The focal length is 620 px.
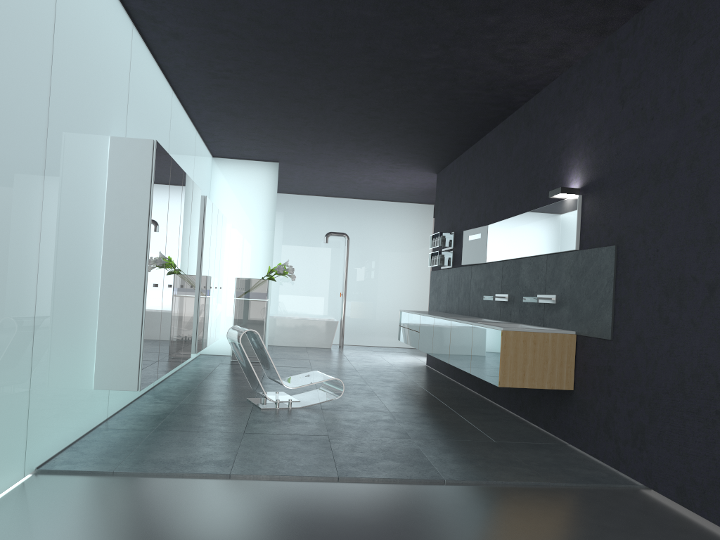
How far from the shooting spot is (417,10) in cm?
536

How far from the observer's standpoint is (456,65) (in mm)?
6561

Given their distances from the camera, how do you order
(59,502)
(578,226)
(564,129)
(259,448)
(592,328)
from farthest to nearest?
(564,129) → (578,226) → (592,328) → (259,448) → (59,502)

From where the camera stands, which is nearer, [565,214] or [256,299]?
[565,214]

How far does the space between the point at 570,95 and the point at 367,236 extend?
390 inches

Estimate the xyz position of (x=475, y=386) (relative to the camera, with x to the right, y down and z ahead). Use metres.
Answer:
(1.67, 1.49, 9.02)

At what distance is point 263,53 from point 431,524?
501 centimetres

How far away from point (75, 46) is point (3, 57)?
45.8 inches

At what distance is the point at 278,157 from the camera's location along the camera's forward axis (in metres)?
11.6

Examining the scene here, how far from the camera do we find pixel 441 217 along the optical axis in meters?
11.7

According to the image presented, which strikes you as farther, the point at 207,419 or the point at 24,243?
the point at 207,419

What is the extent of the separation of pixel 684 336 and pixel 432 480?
6.68 ft

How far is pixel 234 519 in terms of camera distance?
11.8 ft

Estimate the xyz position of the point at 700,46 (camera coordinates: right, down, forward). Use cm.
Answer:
(237, -165, 433)

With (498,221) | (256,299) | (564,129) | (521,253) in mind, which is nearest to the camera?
(564,129)

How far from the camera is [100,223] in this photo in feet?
17.6

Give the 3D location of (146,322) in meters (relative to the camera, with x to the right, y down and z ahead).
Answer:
(-1.89, 0.34, 5.53)

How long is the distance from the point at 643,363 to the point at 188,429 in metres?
3.91

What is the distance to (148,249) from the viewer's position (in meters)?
5.47

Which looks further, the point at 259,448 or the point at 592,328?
the point at 592,328

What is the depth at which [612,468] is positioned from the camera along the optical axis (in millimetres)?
5167

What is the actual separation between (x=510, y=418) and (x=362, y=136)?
494cm

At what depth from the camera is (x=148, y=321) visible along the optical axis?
18.3 feet
